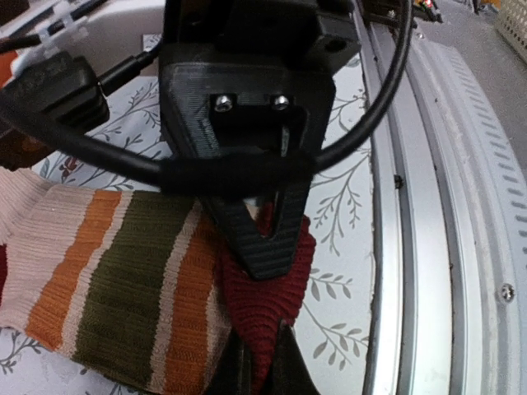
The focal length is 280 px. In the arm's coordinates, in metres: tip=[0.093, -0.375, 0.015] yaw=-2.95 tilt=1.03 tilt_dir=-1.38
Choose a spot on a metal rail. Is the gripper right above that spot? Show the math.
Metal rail: pixel (428, 248)
Going straight down, the gripper lands at: (261, 335)
Error right in the image ≈ 0.083 m
Error up in the image ≈ 0.036 m
Image right, in the arm's axes = (cos(yaw), sin(yaw)) = (cos(-2.95), sin(-2.95)) = (-0.982, -0.190)
Image up, in the arm's axes = (-sin(yaw), cos(yaw)) = (0.190, -0.982)
Move = error right × image right + error up × image up = 0.083 × (-0.982, -0.190) + 0.036 × (0.190, -0.982) = (-0.075, -0.051) m
Goal = tip + move = (0.093, -0.375) + (-0.075, -0.051) = (0.018, -0.426) m
Length of the move = √((-0.075)² + (-0.051)²) = 0.091 m
Lined up (within 0.02 m)? 0.091 ≥ 0.02, so no
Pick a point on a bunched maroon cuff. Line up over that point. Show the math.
Bunched maroon cuff: pixel (268, 288)
Going straight down, the gripper lands at: (261, 335)
Error right in the image ≈ 0.002 m
Error up in the image ≈ 0.016 m
Image right, in the arm's axes = (cos(yaw), sin(yaw)) = (cos(-2.95), sin(-2.95)) = (-0.982, -0.190)
Image up, in the arm's axes = (-sin(yaw), cos(yaw)) = (0.190, -0.982)
Move = error right × image right + error up × image up = 0.002 × (-0.982, -0.190) + 0.016 × (0.190, -0.982) = (0.001, -0.016) m
Goal = tip + move = (0.093, -0.375) + (0.001, -0.016) = (0.094, -0.391) m
Length of the move = √(0.001² + (-0.016)²) = 0.016 m
Lined up to begin with (within 0.02 m)? 0.016 < 0.02, so yes
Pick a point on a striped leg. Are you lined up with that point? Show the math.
Striped leg: pixel (124, 272)
Going straight down, the gripper lands at: (261, 335)
Error right in the image ≈ -0.057 m
Error up in the image ≈ 0.021 m
Image right, in the arm's axes = (cos(yaw), sin(yaw)) = (cos(-2.95), sin(-2.95)) = (-0.982, -0.190)
Image up, in the arm's axes = (-sin(yaw), cos(yaw)) = (0.190, -0.982)
Move = error right × image right + error up × image up = -0.057 × (-0.982, -0.190) + 0.021 × (0.190, -0.982) = (0.060, -0.010) m
Goal = tip + move = (0.093, -0.375) + (0.060, -0.010) = (0.153, -0.385) m
Length of the move = √(0.060² + (-0.010)²) = 0.061 m
Lined up (within 0.02 m)? 0.061 ≥ 0.02, so no
